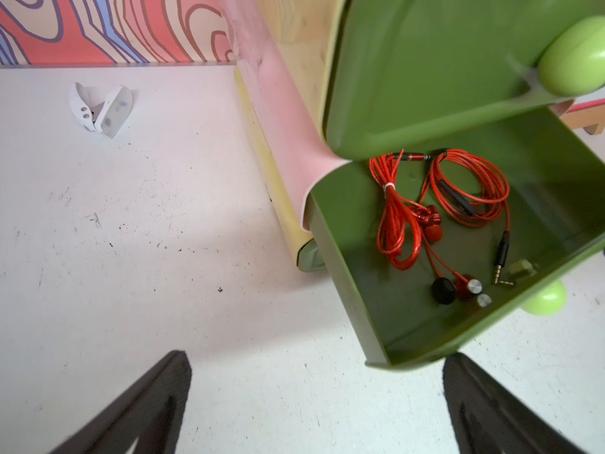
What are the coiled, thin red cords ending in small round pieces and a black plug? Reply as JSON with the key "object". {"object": "earphones"}
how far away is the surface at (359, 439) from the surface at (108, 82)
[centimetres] 44.2 centimeters
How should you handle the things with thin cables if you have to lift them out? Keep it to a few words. Lift gently, without tugging the wires
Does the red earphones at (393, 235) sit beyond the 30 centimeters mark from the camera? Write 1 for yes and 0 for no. 0
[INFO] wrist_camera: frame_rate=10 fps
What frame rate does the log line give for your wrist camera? The log gives a wrist camera frame rate of 10 fps.
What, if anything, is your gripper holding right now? Nothing
